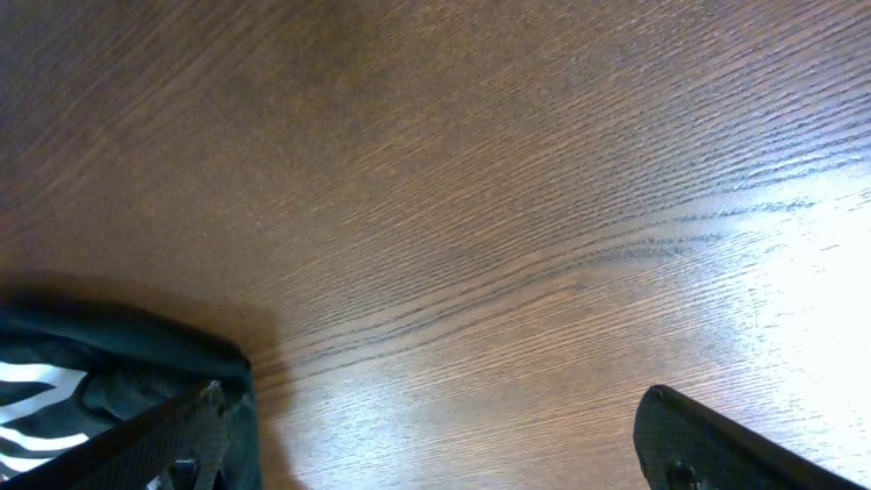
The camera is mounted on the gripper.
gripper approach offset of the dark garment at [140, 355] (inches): 6.2
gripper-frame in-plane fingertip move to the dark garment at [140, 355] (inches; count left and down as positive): [7.5, 4.5]
